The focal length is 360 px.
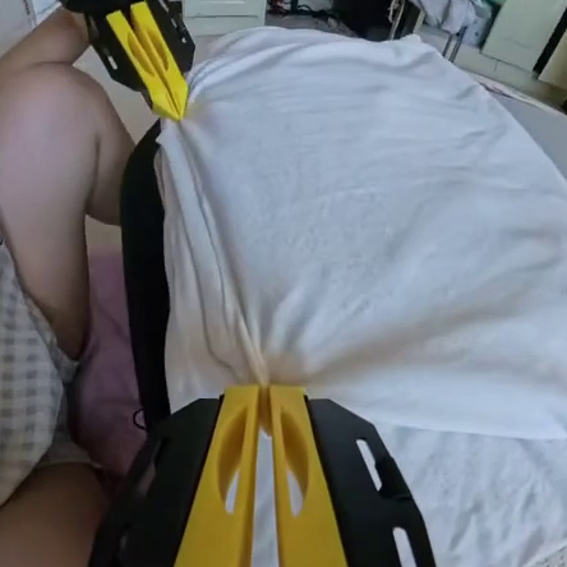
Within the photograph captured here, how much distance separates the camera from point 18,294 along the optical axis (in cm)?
25.6

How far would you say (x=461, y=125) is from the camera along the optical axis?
0.960 ft

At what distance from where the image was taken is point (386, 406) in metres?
0.159

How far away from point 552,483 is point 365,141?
0.253m

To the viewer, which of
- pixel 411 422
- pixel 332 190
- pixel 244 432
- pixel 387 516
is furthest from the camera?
pixel 332 190

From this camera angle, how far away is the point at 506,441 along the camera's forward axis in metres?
0.158

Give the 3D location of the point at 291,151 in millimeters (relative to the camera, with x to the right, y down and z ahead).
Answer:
(6, -92, 251)

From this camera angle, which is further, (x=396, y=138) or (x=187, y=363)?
(x=396, y=138)

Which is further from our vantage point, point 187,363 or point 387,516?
point 187,363

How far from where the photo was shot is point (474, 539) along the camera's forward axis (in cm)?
13.1

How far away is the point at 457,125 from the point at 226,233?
0.745ft

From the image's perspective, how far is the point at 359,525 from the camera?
0.062 meters

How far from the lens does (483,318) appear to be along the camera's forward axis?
183mm

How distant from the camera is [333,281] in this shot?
7.50 inches

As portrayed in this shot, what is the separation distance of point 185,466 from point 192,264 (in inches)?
5.71

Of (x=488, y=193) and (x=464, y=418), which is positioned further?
(x=488, y=193)

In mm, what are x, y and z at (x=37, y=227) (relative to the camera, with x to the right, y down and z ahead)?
(-215, -63, 285)

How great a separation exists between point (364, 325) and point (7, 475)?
0.833 ft

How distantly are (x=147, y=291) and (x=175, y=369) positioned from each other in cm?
7.2

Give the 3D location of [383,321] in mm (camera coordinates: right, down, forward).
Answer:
(51, 17, 180)

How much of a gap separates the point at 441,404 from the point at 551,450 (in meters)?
0.080

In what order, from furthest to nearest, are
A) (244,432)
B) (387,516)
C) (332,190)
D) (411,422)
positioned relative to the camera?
1. (332,190)
2. (411,422)
3. (244,432)
4. (387,516)

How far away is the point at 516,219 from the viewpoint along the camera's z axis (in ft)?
0.753
